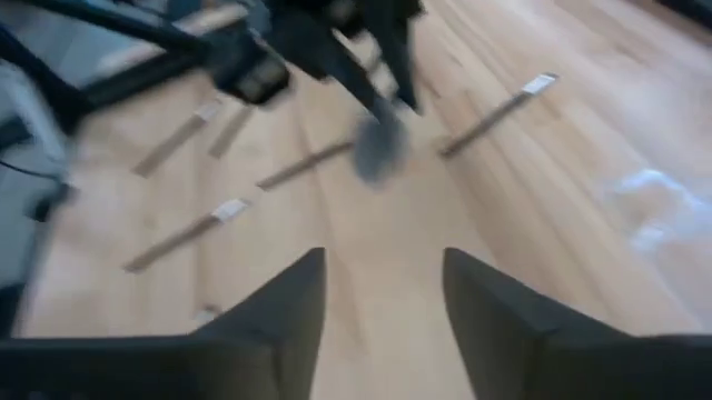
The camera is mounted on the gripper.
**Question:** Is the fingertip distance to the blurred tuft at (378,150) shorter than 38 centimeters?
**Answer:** Yes.

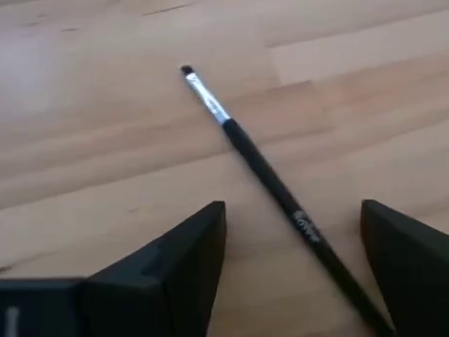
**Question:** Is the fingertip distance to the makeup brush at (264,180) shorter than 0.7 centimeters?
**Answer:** No.

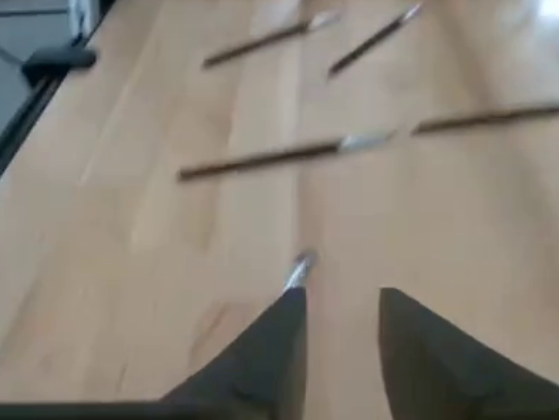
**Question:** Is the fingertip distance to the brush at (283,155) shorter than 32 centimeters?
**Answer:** Yes.

